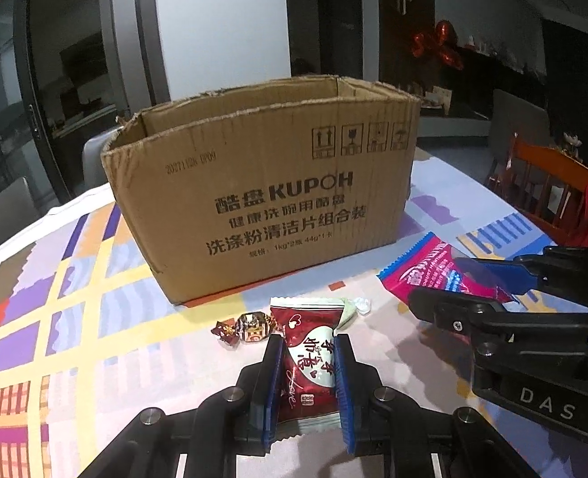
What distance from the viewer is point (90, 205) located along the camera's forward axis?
448 millimetres

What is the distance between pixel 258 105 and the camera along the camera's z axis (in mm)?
279

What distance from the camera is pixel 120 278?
267 millimetres

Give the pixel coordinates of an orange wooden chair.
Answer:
(550, 178)

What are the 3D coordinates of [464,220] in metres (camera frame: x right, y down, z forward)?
(0.212, -0.029, 0.300)

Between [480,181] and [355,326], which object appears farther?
[480,181]

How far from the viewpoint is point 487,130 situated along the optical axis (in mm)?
2319

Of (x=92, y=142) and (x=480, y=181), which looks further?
(x=480, y=181)

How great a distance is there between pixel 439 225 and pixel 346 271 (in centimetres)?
14.0

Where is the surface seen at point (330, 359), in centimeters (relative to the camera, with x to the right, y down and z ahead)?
(1.4, 4.7, 10.1)

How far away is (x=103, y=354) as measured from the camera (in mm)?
192

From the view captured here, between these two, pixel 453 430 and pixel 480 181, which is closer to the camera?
pixel 453 430

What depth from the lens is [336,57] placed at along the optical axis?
2686 millimetres

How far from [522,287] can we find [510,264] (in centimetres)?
1.5

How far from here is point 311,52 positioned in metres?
2.935

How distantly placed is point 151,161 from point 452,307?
18.1 centimetres

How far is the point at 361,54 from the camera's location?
219.5cm

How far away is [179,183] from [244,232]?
0.063m
